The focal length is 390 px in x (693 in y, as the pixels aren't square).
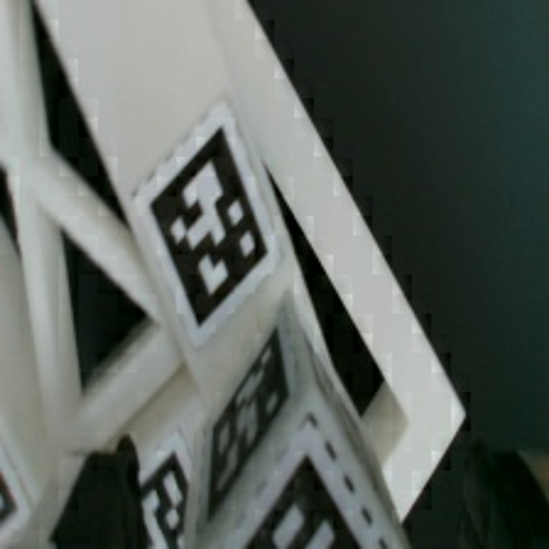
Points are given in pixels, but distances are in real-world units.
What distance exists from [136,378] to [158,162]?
0.038 meters

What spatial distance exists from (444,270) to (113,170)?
0.170m

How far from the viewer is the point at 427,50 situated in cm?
19.3

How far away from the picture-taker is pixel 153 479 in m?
0.114

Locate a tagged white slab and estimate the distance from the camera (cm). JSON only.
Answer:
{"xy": [209, 221], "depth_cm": 11.1}

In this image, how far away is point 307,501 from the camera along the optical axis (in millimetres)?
75

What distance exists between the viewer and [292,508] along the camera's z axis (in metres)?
0.075

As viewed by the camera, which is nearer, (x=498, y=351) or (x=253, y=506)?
(x=253, y=506)

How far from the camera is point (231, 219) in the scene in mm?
111

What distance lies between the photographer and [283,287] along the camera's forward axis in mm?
114

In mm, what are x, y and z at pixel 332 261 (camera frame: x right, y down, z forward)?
(22, -2, 161)

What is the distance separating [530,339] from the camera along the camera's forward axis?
222 millimetres

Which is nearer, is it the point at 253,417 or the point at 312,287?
the point at 253,417

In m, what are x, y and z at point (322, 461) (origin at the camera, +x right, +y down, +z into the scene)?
(0.008, 0.021, 0.074)

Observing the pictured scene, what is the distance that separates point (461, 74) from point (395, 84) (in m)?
0.035

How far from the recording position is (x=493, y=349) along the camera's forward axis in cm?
22.0

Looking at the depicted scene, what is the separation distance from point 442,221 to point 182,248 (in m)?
0.149

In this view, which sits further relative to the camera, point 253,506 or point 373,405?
point 373,405
